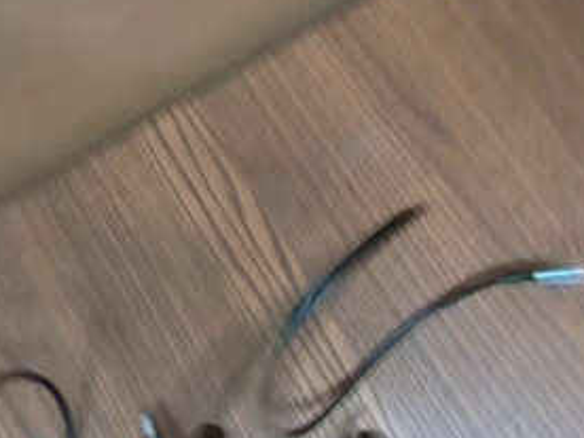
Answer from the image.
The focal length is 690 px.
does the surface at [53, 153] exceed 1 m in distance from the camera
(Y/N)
N
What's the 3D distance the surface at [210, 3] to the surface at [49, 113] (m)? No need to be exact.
0.11 m
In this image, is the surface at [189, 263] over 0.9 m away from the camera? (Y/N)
N
